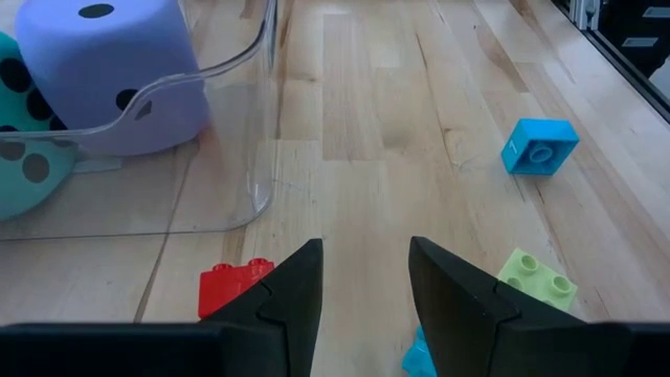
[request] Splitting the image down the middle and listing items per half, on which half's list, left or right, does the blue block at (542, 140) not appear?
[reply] Left
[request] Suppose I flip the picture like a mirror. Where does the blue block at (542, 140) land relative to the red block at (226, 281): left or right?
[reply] Left
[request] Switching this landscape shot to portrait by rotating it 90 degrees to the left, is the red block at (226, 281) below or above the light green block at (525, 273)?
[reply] Below
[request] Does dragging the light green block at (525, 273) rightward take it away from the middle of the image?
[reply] Yes
